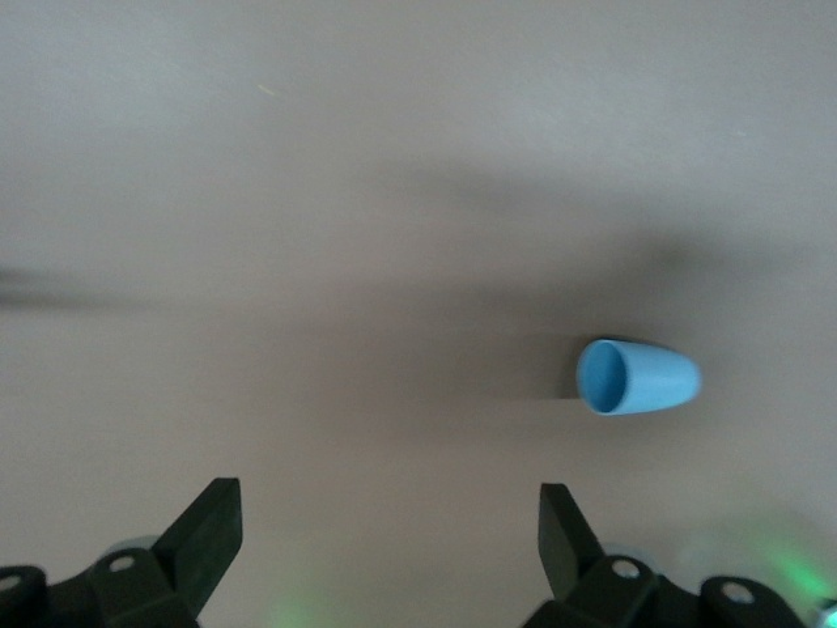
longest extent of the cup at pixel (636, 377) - 13.5 centimetres
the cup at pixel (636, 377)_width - 7.0 centimetres
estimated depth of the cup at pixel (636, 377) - 48.5 centimetres
